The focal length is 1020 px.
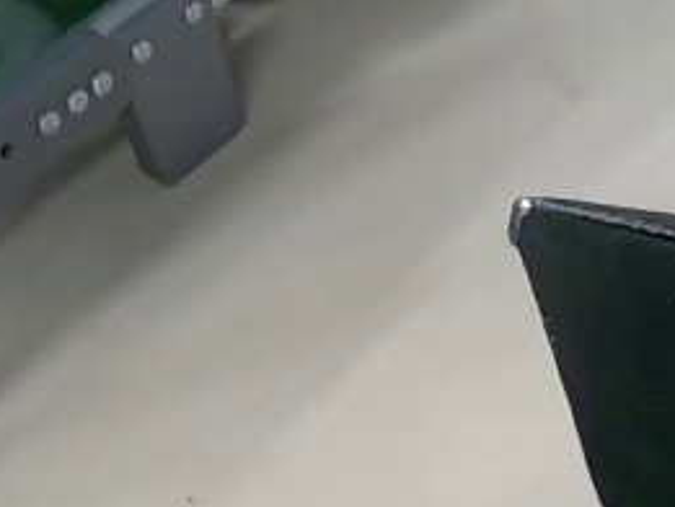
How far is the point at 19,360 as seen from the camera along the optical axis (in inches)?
12.64

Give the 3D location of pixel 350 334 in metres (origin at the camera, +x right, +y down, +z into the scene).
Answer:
(0.003, 0.023, 0.306)

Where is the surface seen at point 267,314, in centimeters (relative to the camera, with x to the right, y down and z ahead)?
(-2.2, 1.8, 31.7)

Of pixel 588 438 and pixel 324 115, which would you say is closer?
pixel 588 438

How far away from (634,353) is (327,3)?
1.088 feet

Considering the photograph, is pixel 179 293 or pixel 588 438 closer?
pixel 588 438

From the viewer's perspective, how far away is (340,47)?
1.270ft

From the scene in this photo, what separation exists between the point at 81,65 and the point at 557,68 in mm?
168

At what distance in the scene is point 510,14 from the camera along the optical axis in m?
0.385

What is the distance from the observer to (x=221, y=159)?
362mm

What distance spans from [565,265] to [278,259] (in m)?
0.232

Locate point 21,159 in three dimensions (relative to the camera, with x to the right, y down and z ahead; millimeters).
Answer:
(-88, -26, 278)

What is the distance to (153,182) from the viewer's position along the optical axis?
0.359 m

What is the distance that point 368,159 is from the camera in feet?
1.153

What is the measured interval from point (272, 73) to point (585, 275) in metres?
0.298

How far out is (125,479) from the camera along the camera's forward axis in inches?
11.29

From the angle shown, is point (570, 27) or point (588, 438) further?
point (570, 27)

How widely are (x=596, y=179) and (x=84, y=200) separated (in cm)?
17.0

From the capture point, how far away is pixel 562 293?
0.339 feet

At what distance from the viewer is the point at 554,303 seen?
105 millimetres

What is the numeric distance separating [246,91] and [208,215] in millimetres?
59
